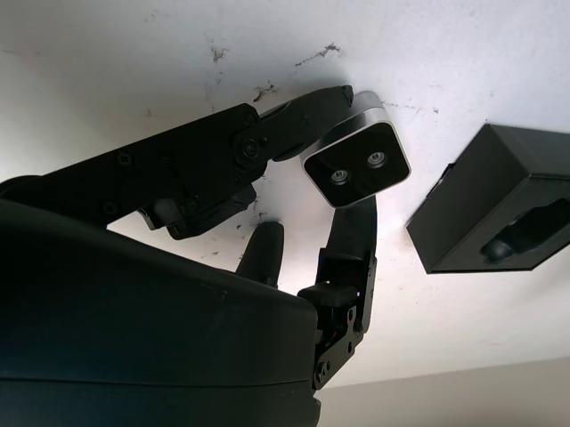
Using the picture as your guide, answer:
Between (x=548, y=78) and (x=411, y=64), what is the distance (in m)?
0.076

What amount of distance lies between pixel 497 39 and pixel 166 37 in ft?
0.450

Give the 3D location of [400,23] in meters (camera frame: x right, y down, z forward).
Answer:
(0.043, -0.076, 0.138)

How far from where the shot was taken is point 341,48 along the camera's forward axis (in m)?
0.142

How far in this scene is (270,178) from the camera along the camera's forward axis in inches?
7.43

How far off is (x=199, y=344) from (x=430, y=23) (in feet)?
0.476

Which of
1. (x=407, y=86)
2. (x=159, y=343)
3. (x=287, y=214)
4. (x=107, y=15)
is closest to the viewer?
(x=159, y=343)

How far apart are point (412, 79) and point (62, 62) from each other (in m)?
0.144

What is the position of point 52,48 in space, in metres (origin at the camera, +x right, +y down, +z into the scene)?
(-0.086, -0.060, 0.125)

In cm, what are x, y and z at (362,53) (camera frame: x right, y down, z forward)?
(2.9, -6.7, 14.5)

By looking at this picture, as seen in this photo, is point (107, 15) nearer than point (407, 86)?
Yes

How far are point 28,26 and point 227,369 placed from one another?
132 millimetres

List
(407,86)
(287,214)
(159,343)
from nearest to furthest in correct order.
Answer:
(159,343) < (407,86) < (287,214)

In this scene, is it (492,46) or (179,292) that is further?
(492,46)

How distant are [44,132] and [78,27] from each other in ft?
0.172

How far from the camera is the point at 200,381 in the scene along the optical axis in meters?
0.065

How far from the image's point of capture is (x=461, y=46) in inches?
5.90

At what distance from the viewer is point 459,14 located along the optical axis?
13.9cm

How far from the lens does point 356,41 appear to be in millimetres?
141

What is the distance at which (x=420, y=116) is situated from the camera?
175mm

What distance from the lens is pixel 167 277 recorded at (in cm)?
6.1

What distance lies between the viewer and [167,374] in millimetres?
61

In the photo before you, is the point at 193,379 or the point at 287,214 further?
the point at 287,214
